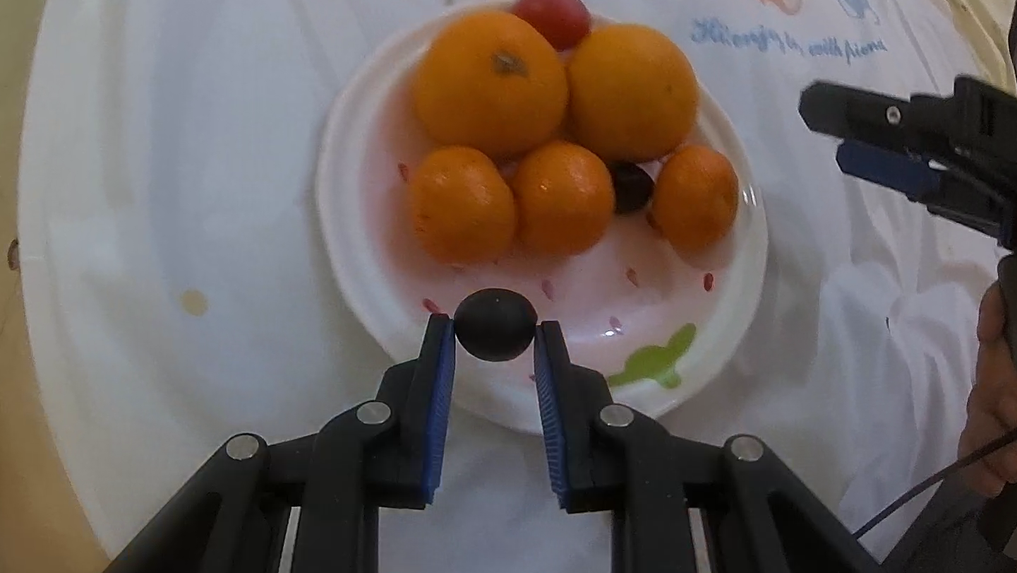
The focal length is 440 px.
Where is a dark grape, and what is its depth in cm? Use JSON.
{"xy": [633, 186], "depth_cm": 18.0}
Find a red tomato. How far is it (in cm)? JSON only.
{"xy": [553, 9], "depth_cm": 17.5}
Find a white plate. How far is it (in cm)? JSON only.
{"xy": [715, 333], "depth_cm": 16.1}
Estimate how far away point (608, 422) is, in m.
0.072
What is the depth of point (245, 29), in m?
0.172
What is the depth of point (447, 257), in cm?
15.1
